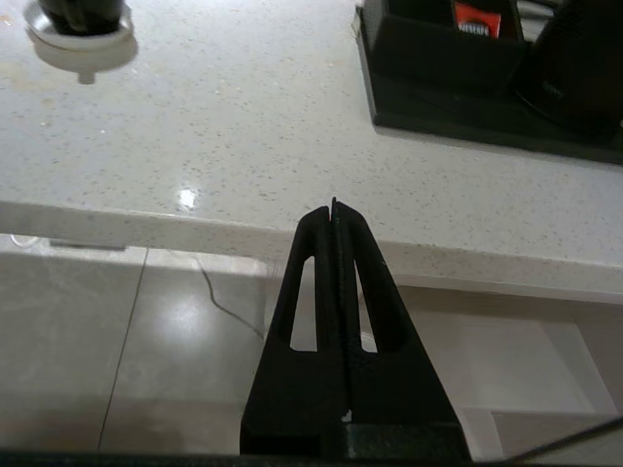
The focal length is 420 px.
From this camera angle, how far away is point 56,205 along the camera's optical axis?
282mm

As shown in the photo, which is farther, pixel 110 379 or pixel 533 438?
pixel 110 379

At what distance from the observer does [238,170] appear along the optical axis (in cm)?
33.6

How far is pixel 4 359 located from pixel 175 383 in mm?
445

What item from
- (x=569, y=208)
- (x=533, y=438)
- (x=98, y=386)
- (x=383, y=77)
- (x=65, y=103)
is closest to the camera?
(x=65, y=103)

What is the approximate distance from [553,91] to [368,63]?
0.694 feet

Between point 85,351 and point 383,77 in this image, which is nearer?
point 383,77

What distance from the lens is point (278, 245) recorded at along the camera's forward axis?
321 millimetres

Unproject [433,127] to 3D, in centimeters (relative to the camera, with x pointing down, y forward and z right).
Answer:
(-10.4, 41.2, 11.9)

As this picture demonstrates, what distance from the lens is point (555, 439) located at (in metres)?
0.886

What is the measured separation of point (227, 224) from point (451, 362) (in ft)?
1.954

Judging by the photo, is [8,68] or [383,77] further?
[383,77]

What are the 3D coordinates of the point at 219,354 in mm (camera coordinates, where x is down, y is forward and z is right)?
(343, 1172, -264)

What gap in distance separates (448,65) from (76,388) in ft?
3.661

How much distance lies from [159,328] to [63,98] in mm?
942

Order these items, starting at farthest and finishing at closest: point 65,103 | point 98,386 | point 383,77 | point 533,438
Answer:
point 98,386
point 533,438
point 383,77
point 65,103

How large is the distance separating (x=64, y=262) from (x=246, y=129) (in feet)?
3.676

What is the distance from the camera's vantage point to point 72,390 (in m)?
1.038

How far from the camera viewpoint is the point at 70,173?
30.1 centimetres

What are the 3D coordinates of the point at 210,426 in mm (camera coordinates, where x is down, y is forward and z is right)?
(495, 1056, -260)

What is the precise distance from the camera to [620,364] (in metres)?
0.760

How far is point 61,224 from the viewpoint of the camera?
0.294m

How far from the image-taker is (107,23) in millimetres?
395
